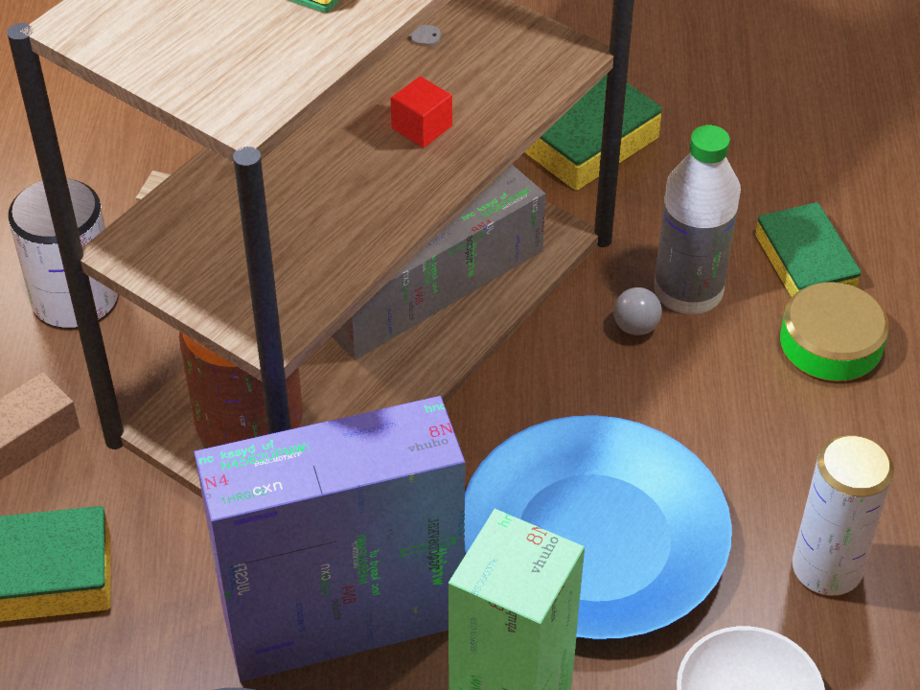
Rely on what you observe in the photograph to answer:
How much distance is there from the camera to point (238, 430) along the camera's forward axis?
1387 millimetres

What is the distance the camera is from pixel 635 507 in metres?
1.400

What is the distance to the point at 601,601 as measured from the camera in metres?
1.344

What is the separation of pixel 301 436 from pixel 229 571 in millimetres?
101

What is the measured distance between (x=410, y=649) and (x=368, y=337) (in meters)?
0.277

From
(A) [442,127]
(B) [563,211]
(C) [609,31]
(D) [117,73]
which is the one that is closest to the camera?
(D) [117,73]

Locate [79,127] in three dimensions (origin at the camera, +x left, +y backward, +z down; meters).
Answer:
(0.353, -1.684, -0.201)

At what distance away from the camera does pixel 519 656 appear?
1.140 meters

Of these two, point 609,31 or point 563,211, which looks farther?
point 609,31

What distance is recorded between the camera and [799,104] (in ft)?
5.598

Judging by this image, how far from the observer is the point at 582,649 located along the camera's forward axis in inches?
52.07

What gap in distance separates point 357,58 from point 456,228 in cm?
38.5

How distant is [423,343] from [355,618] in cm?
29.2

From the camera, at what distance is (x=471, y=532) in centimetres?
136.4

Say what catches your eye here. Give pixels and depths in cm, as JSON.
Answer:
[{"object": "can", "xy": [841, 515], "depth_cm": 127.2}]

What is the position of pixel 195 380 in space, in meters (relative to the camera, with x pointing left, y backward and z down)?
(0.198, -1.361, 0.027)

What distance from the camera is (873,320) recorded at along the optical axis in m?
1.484
